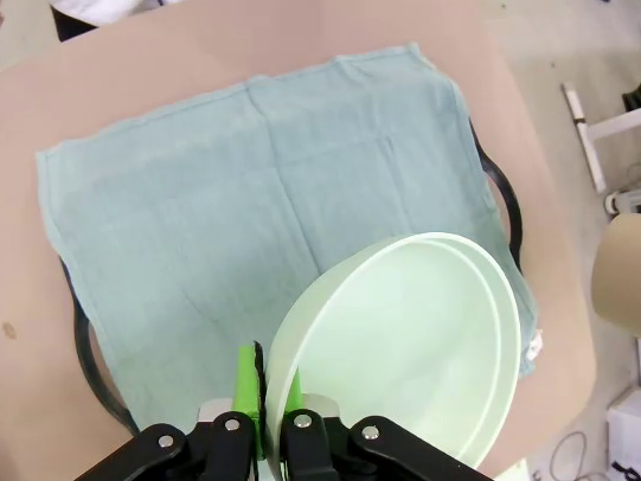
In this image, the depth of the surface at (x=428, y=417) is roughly 186 mm.
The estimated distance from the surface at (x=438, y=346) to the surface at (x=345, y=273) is 75 mm.
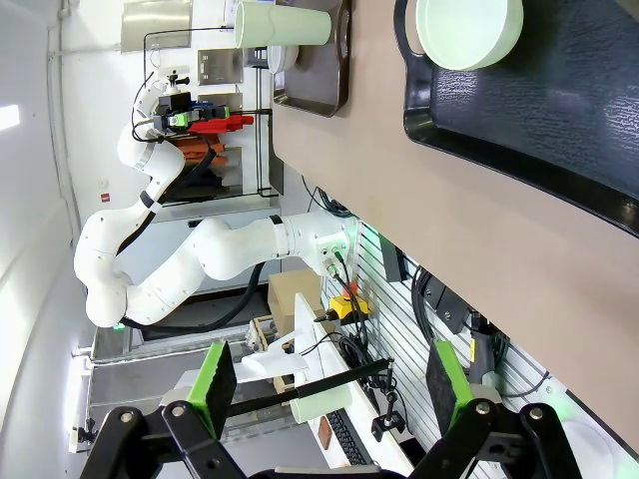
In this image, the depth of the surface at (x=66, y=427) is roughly 2363 mm.
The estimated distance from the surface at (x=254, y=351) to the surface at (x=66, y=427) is 2017 mm.
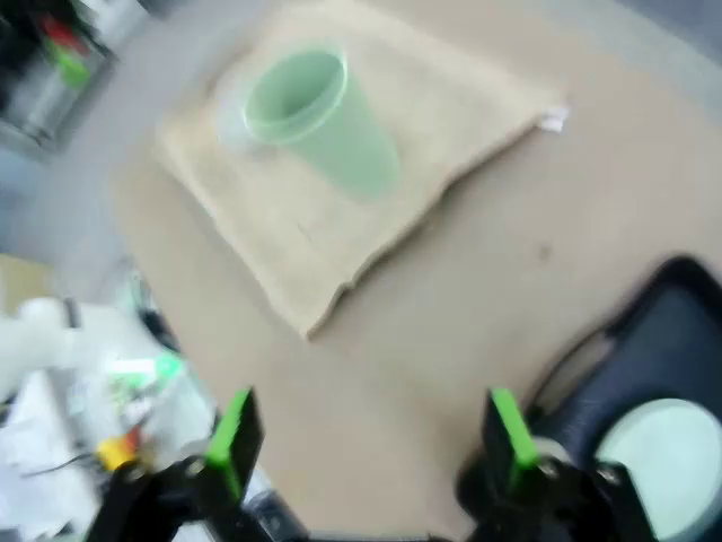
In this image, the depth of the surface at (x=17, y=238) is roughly 2598 mm.
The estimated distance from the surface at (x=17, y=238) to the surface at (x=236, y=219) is 3582 mm.
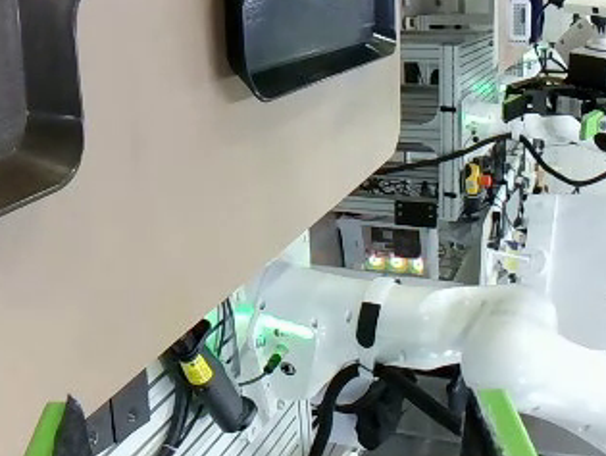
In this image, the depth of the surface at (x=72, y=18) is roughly 333 mm.
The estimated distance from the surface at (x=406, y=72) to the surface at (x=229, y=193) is 2018 mm.
